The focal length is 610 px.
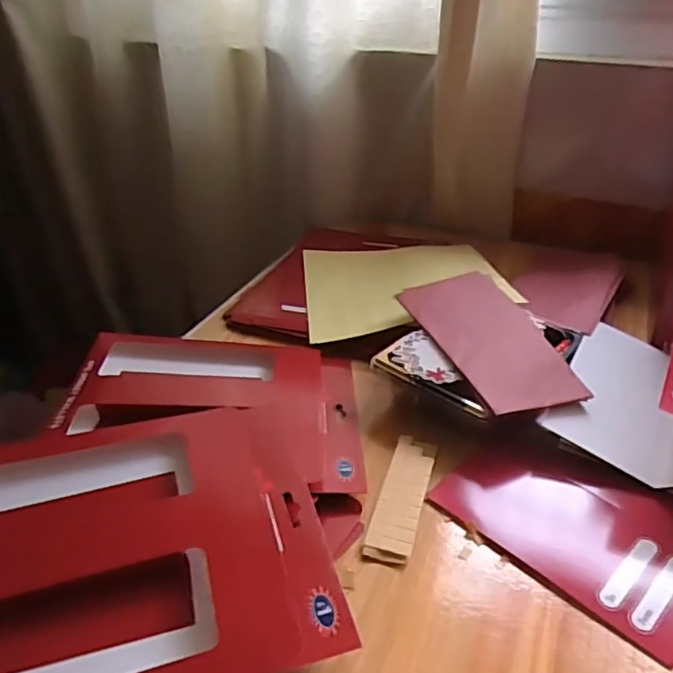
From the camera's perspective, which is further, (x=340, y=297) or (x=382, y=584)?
(x=340, y=297)

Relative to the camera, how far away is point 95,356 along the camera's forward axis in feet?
1.74

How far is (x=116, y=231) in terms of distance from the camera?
107.3 cm

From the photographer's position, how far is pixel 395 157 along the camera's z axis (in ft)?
2.77

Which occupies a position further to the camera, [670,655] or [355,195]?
[355,195]

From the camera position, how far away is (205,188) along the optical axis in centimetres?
93.9

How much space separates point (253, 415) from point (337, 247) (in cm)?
38.0

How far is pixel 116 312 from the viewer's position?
108.8 centimetres

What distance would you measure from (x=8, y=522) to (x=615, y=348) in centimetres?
49.7

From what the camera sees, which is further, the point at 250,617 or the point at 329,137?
the point at 329,137

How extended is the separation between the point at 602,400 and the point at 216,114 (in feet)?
2.22

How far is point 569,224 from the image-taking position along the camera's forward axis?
788 mm

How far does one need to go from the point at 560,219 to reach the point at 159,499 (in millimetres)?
623

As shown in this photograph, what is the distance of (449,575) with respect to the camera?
38.2 cm

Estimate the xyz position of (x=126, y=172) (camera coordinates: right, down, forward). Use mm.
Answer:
(-358, -281, 1046)

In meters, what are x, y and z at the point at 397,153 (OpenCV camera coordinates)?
(0.084, -0.252, 0.841)

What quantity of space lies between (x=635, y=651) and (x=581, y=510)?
27.6 cm

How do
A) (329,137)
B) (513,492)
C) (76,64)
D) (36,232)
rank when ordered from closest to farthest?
(513,492), (329,137), (76,64), (36,232)

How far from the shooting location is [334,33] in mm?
744

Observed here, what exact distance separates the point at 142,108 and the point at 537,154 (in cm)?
63.1

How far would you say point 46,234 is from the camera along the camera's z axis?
1.06 m

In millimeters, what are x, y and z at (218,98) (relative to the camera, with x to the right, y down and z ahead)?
(-171, -346, 889)

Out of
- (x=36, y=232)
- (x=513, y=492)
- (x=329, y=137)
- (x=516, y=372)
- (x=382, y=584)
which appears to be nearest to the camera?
(x=382, y=584)
